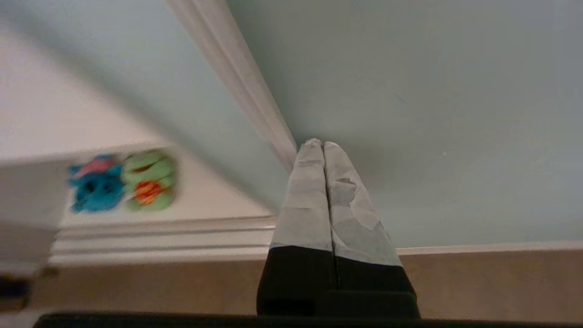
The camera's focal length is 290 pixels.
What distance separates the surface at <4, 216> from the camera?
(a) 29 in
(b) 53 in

a

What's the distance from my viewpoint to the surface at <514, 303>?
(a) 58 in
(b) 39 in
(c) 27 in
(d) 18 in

c

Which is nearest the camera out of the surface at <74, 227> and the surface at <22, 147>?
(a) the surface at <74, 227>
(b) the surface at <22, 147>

b

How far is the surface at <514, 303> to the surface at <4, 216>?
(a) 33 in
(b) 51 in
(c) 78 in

b

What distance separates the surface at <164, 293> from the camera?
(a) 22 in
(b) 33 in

b

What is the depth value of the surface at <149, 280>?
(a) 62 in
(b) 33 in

b

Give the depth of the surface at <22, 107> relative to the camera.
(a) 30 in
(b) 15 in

b

